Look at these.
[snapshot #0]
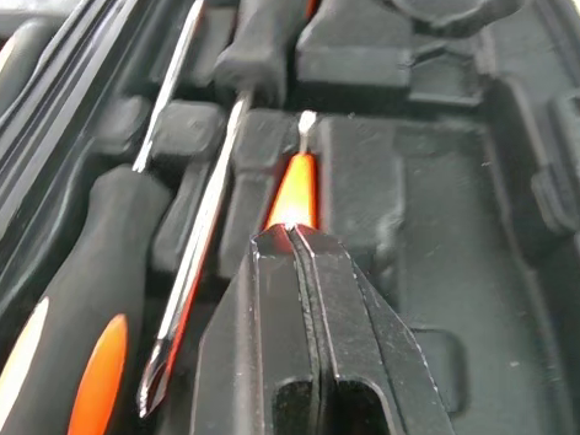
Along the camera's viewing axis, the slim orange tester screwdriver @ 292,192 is 11.3 cm out.
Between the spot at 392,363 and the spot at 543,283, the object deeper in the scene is the spot at 543,283.
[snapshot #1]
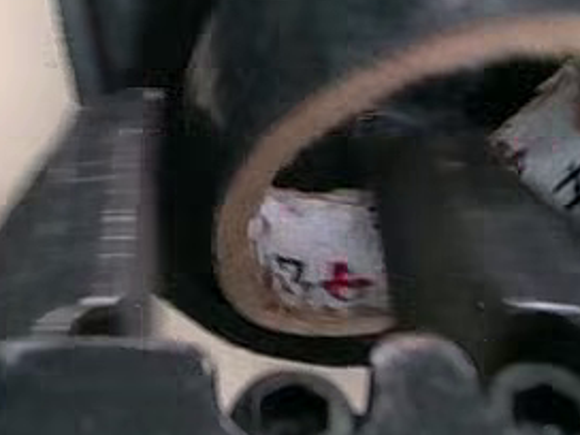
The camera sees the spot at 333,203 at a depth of 10.7 cm.
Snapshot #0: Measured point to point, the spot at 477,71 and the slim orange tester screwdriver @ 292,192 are 7.6 cm apart.
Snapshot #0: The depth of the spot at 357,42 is 14.6 cm.
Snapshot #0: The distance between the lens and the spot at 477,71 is 14.8 cm.
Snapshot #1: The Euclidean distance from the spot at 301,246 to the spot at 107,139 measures 3.0 cm.
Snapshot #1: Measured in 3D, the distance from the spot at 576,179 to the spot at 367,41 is 3.6 cm.
